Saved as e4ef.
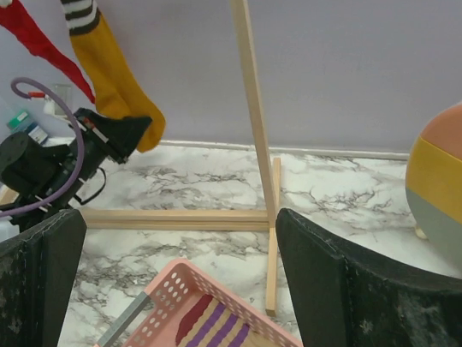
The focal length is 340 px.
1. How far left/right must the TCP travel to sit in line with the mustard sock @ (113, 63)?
About 104 mm to the left, I think.
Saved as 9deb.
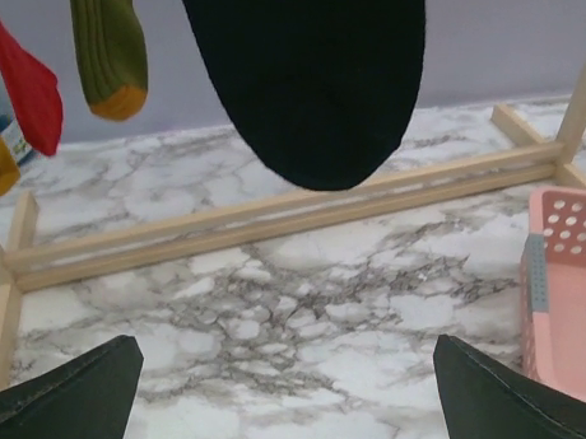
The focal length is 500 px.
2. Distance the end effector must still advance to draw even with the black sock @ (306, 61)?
98 mm ahead.
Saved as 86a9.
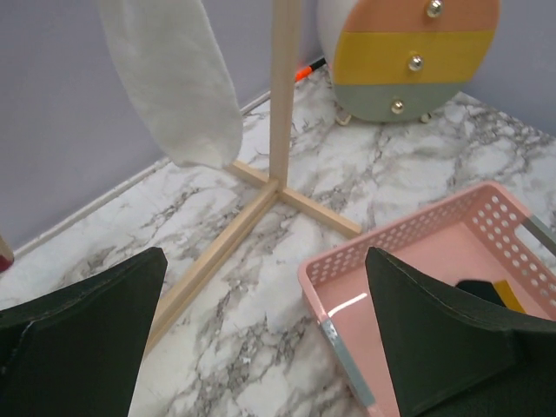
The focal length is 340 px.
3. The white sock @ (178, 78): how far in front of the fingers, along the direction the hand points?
Roughly 120 mm ahead of the tips.
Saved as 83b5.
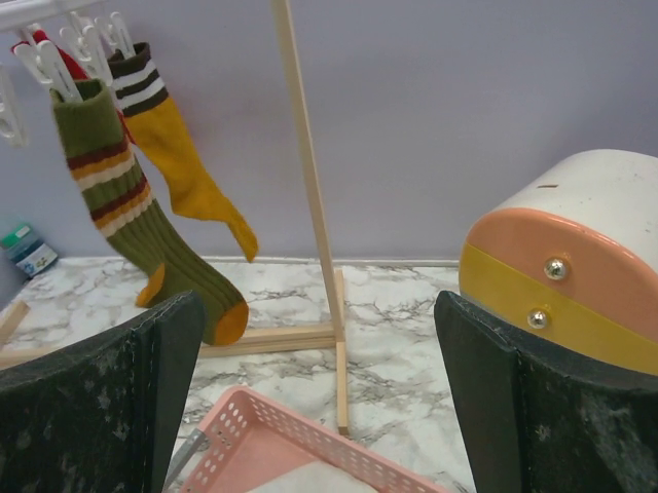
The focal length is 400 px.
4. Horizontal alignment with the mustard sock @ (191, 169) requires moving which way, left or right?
Left, judging by the image.
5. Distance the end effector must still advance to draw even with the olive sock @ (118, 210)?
Approx. 173 mm.
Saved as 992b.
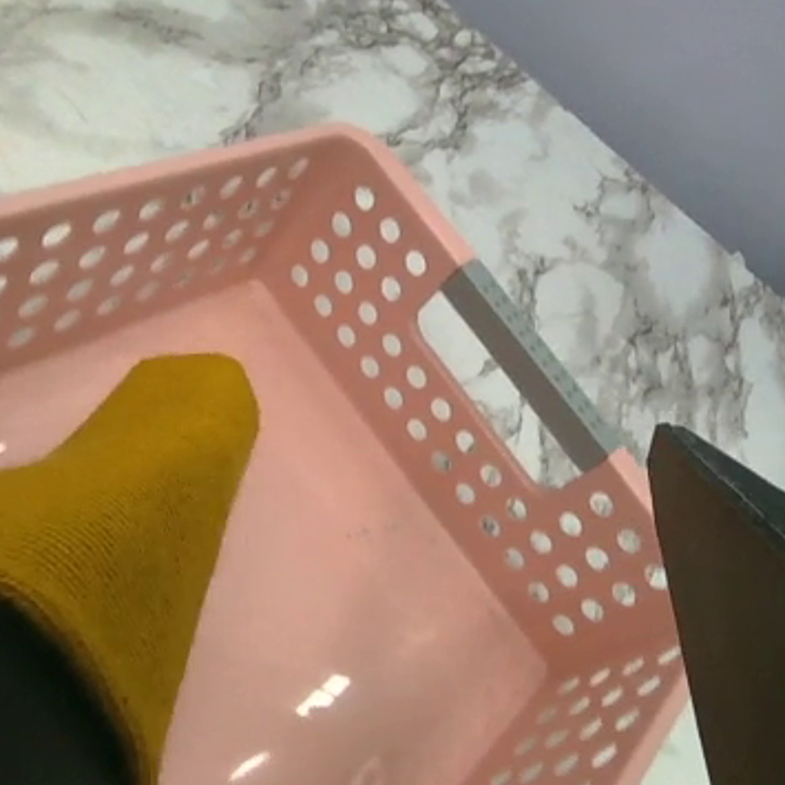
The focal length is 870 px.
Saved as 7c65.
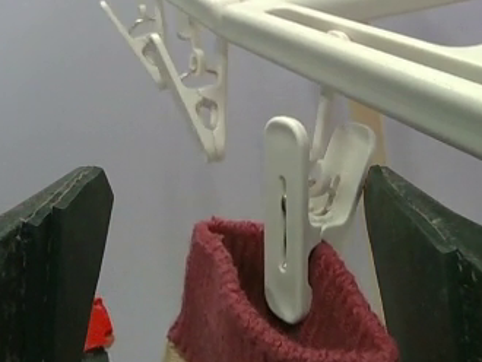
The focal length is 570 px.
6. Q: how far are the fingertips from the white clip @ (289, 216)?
The white clip @ (289, 216) is 17 mm away.
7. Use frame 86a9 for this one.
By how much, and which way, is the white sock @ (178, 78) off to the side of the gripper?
57 mm to the left, roughly.
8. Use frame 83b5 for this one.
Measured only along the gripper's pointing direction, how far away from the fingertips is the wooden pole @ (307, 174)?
228 mm ahead.
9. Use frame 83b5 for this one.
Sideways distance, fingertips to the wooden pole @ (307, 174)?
It comes to 17 mm to the left.
